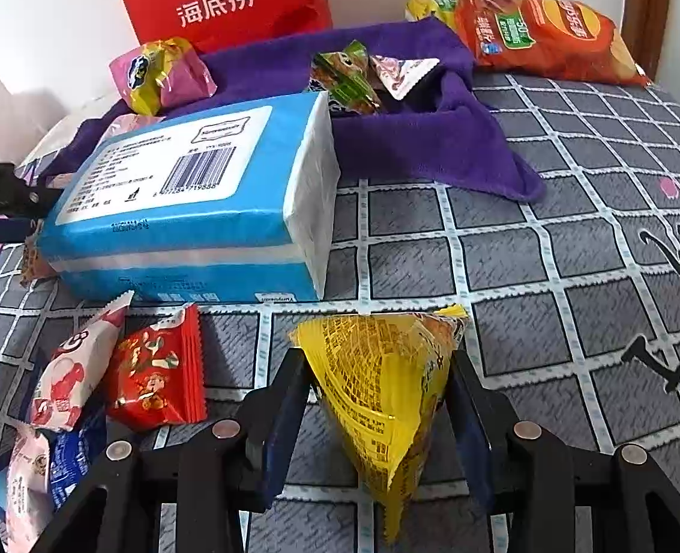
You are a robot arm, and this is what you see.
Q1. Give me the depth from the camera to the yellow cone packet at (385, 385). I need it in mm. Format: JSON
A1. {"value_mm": 81}

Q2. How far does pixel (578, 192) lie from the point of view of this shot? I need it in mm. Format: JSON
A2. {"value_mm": 169}

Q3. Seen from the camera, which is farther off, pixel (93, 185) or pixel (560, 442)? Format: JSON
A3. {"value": "pixel (93, 185)"}

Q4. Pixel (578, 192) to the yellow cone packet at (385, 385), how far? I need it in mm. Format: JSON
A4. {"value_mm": 166}

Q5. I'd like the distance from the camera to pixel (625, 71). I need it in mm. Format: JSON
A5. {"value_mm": 234}

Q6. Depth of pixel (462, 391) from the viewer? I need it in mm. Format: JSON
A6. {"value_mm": 89}

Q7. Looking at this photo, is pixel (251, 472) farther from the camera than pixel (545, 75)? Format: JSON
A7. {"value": false}

